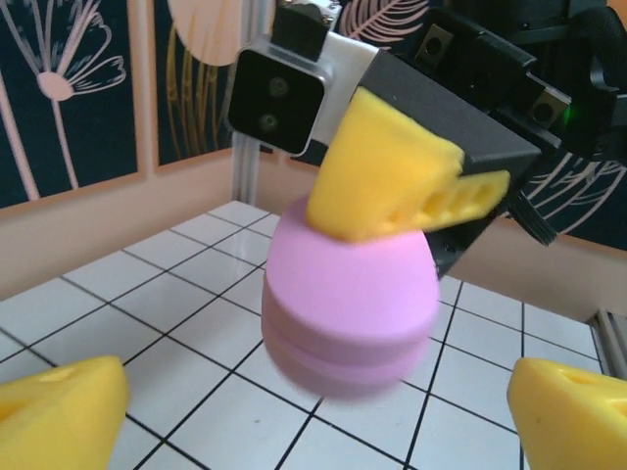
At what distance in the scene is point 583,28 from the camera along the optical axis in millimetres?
180

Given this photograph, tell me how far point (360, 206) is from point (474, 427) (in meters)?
0.411

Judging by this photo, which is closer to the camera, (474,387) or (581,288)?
(474,387)

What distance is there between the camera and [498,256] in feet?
2.312

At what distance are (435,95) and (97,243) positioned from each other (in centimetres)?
61.1

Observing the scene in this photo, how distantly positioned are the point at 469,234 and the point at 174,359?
379 mm

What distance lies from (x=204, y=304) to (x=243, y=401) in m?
0.171

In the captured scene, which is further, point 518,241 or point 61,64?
point 518,241

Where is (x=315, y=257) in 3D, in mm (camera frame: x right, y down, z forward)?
(1, 5, 88)

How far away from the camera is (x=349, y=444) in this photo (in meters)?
0.369

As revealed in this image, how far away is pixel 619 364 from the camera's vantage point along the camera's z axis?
53.2cm

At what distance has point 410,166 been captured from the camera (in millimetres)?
88

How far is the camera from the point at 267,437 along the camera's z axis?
0.364m

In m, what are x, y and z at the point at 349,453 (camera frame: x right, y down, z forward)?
(0.035, 0.203, 0.360)

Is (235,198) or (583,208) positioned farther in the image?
(235,198)

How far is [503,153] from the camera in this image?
99 mm

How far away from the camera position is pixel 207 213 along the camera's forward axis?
2.552 feet
